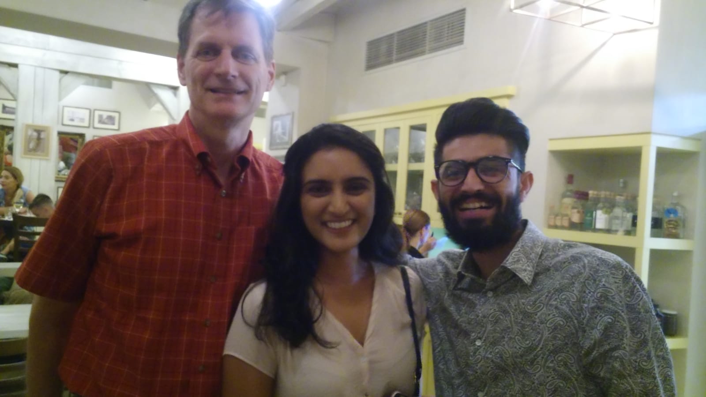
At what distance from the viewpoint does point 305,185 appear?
1340 mm

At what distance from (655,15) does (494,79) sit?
0.88m

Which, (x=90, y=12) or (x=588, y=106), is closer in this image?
(x=588, y=106)

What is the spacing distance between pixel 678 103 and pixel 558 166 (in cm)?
58

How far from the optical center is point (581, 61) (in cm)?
240

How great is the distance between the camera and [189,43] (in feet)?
4.32

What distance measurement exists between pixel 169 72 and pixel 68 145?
2.33 meters

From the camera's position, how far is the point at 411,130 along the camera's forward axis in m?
3.42

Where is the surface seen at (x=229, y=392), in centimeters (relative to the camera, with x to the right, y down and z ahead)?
(-29, 46, 119)

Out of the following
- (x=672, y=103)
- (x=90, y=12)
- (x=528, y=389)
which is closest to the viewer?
(x=528, y=389)

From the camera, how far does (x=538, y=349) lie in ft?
3.77

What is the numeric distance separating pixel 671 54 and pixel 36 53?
7674 mm

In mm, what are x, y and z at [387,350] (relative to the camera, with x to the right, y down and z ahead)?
(85, 381, 1265)

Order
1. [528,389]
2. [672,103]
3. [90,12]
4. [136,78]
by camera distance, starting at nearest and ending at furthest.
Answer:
[528,389] → [672,103] → [90,12] → [136,78]

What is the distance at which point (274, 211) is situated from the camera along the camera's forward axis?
4.52ft

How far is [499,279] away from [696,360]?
164 centimetres

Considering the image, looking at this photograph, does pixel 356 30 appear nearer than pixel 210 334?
No

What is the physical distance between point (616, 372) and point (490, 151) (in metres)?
0.57

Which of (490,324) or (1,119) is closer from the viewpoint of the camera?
(490,324)

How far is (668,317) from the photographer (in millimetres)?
2242

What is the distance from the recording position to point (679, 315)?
2248 mm

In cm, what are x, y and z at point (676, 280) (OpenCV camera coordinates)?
(146, 37, 228)

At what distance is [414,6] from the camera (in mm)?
3457
